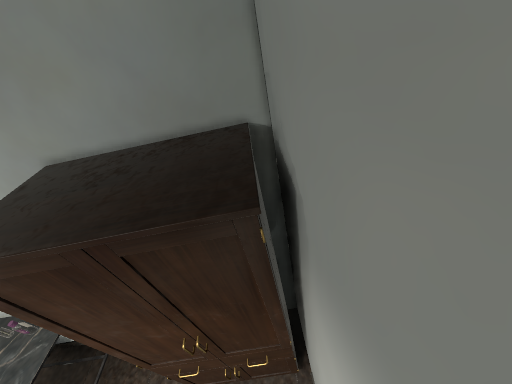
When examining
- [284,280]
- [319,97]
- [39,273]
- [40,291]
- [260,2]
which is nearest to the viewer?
[319,97]

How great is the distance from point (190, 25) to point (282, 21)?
1.432 ft

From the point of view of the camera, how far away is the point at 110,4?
544mm

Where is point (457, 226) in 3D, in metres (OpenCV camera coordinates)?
(0.076, 0.013, 0.078)

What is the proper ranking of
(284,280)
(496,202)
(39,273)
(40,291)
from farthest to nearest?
1. (284,280)
2. (40,291)
3. (39,273)
4. (496,202)

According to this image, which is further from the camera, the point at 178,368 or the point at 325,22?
the point at 178,368

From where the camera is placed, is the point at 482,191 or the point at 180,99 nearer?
the point at 482,191

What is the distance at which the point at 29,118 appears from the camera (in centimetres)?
70.2

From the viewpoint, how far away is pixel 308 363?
5.241 ft

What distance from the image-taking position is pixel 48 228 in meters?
0.487

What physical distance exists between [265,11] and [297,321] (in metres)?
2.099

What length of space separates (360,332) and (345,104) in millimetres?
227

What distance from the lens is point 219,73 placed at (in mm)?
665

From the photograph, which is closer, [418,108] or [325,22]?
[418,108]

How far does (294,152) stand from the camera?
40.4 centimetres

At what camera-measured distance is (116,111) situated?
71.1cm

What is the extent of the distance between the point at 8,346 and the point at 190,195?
201.1 cm

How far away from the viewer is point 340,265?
242 mm

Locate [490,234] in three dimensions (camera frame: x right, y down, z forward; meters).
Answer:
(0.076, 0.014, 0.066)

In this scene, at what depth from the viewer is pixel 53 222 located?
0.502m

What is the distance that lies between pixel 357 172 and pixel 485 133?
89mm

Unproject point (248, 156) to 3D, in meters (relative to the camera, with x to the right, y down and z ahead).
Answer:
(-0.021, -0.099, 0.571)

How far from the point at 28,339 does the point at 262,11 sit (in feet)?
7.444
